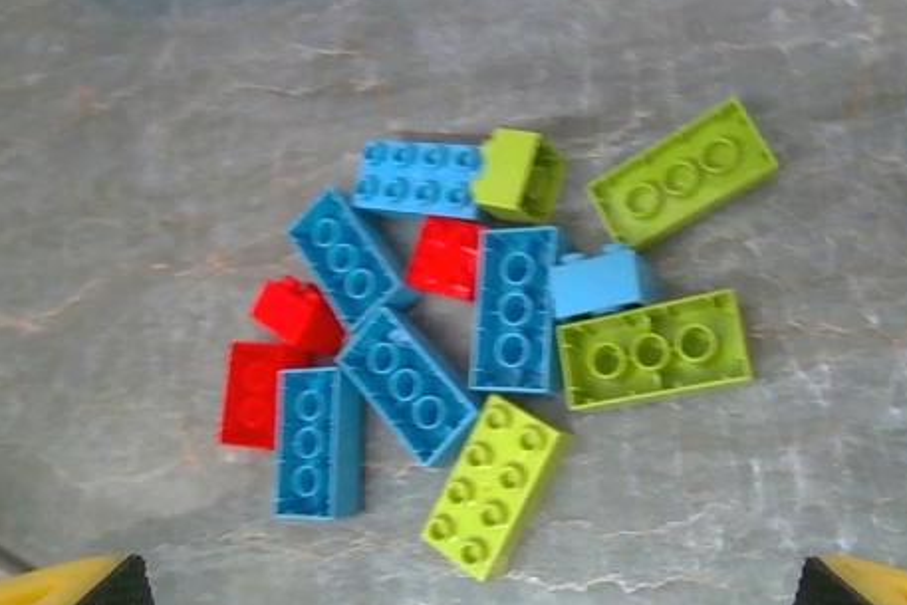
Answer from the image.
1. In terms of the image's left and right, which way does the yellow-green lego at pixel <503, 475> go to reach the small green brick at pixel <719, 157>?
right
2. Taking the small blue brick at pixel <322, 407> as reference, does the yellow-green lego at pixel <503, 475> lie to the right or left of it in the picture?
right
3. Please say whether the yellow-green lego at pixel <503, 475> is too wide for gripper fingers that open to 8 cm. (yes/no)
No.
4. Does the small blue brick at pixel <322, 407> span more than 2 cm in width? (yes/no)
Yes.
5. Assuming the small green brick at pixel <719, 157> stays put, should the yellow-green lego at pixel <503, 475> be carried down or up in the picture to reach it?
up
